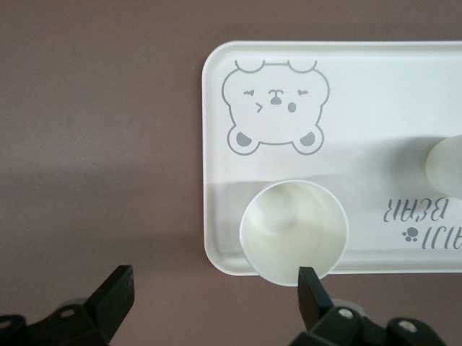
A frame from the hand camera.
The gripper's remaining advance to be level with the tray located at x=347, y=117 is 11.8 centimeters.
Along the gripper's pointing direction, the cup located at x=443, y=165 lies ahead of the fingertips by 9.6 centimeters.
The off-center distance of the cup located at x=443, y=165 from the gripper centerline is 20.3 centimeters right.
